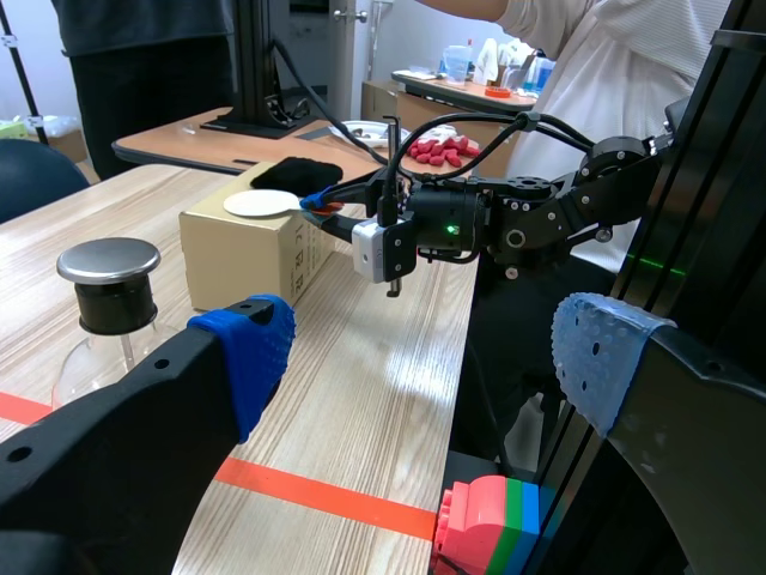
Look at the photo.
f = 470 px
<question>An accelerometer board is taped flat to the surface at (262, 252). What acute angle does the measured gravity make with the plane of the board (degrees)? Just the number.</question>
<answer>1</answer>
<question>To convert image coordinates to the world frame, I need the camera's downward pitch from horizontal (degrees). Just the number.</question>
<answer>32</answer>
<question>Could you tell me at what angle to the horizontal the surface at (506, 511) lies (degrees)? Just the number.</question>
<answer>9</answer>
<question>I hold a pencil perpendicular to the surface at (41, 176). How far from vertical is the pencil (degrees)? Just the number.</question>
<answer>49</answer>
